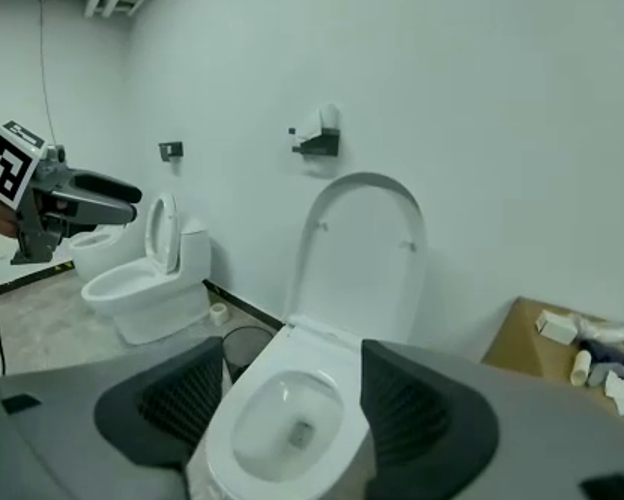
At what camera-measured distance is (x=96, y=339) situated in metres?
1.015

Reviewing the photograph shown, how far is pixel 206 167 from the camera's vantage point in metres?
1.234

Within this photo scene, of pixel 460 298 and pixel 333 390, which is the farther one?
pixel 460 298

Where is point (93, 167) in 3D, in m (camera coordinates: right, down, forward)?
(-2.130, -0.773, 1.547)

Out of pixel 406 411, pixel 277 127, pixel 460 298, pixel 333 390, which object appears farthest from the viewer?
pixel 277 127

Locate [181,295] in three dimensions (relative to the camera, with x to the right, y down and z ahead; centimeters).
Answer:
(-76.8, 28.7, 121.0)

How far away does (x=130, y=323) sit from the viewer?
1.009 metres

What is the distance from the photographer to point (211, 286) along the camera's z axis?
1611 mm

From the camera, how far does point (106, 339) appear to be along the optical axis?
1.041m

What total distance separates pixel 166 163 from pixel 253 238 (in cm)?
105.2

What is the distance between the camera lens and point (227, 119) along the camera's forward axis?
1.029 m

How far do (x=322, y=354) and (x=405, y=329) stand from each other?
0.261 metres

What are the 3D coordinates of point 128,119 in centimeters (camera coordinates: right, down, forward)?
(-188.1, -133.0, 167.0)

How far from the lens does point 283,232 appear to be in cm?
108.7

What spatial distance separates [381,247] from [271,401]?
572mm

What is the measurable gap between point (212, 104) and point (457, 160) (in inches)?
48.12

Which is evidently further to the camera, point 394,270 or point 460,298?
point 460,298

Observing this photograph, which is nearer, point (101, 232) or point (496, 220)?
point (496, 220)

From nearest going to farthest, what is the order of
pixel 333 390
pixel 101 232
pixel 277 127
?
pixel 333 390 < pixel 277 127 < pixel 101 232

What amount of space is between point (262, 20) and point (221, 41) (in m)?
0.301

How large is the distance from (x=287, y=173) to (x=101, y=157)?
213.3cm

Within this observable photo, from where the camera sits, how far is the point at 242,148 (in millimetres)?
1042

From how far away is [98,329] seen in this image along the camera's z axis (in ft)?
3.564
